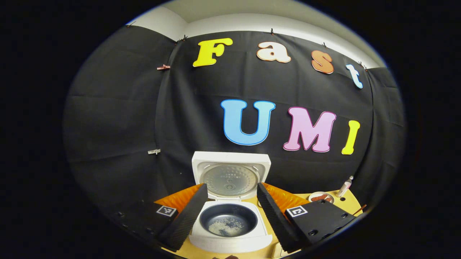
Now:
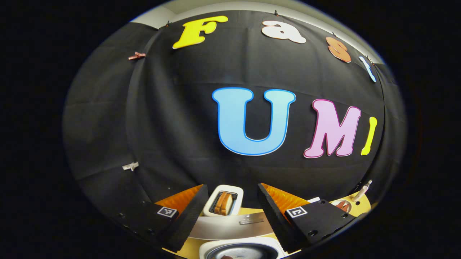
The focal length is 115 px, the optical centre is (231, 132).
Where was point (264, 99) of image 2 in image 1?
[254, 107]
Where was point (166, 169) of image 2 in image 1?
[182, 154]
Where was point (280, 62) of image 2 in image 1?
[267, 80]
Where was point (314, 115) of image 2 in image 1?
[290, 118]
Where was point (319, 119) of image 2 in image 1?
[294, 122]
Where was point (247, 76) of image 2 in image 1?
[243, 91]
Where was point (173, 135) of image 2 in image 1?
[192, 129]
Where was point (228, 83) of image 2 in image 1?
[231, 96]
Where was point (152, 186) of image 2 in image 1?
[167, 169]
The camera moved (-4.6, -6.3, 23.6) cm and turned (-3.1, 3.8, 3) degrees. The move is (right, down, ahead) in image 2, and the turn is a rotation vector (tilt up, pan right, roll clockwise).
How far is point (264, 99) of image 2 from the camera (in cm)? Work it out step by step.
In image 1: (254, 107)
Lens distortion: too large to triangulate
Estimated depth ~ 40.6 cm
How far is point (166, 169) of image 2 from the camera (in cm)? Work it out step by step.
In image 1: (182, 154)
Lens distortion: too large to triangulate
Estimated depth ~ 51.7 cm
